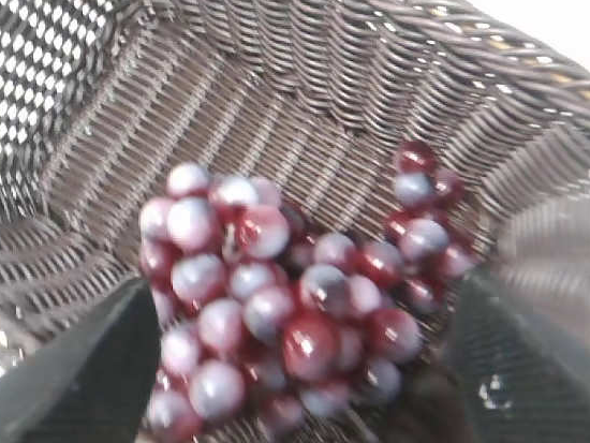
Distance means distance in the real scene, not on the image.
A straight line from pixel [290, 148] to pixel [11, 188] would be 0.160 metres long.
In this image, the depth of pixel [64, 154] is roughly 0.318 metres.
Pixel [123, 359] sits 0.102 metres from the camera.
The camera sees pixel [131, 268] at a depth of 0.304 metres.
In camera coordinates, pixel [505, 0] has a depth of 0.282 metres.
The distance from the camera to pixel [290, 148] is 0.295 metres.
